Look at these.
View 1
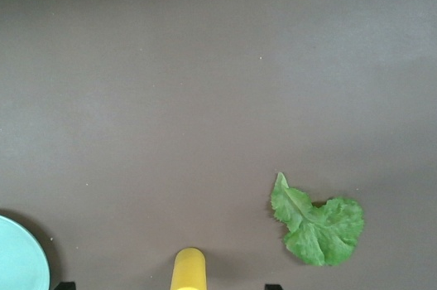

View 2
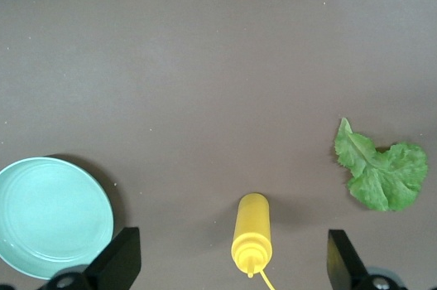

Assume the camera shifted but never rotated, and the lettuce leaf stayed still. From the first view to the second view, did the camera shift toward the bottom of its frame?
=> yes
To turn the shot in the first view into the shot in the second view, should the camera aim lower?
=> yes
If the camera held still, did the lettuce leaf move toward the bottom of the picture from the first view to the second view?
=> no
